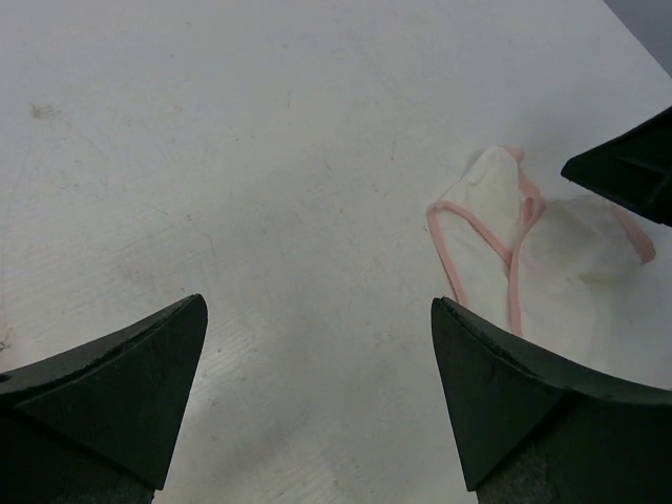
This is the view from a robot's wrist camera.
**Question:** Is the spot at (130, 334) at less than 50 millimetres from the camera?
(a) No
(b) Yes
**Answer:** (a) No

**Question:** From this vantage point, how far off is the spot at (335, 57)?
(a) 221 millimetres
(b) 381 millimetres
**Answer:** (b) 381 millimetres

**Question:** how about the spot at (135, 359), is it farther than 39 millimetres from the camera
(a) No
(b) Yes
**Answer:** (b) Yes

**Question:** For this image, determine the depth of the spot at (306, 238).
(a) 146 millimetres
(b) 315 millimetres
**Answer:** (b) 315 millimetres

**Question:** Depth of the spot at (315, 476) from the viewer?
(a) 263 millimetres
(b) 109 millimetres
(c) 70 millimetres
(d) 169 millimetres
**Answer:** (a) 263 millimetres

